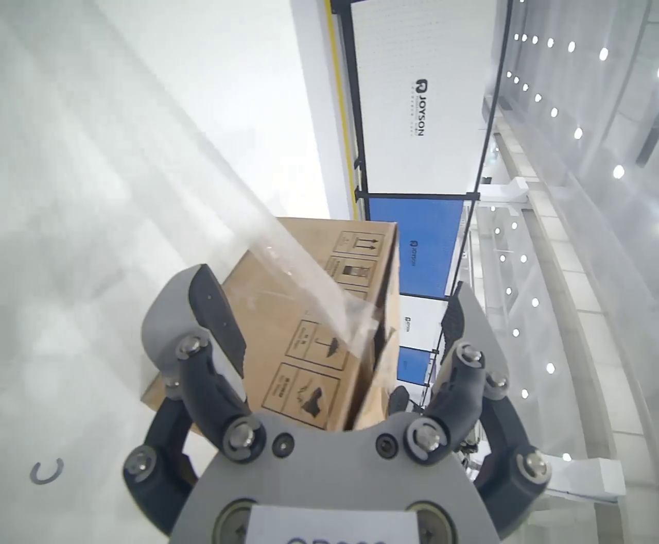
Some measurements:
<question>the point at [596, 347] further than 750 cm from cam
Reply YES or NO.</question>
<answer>NO</answer>
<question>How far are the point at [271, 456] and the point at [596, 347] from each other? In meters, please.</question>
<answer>Close to 6.20 m.</answer>
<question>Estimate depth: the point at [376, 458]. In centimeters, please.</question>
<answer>6 cm, roughly.</answer>
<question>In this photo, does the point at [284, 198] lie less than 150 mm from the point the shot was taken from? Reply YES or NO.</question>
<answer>NO</answer>
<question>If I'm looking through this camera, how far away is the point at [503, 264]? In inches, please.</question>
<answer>242 in, roughly.</answer>
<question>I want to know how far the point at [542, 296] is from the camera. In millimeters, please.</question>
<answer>About 5193 mm.</answer>
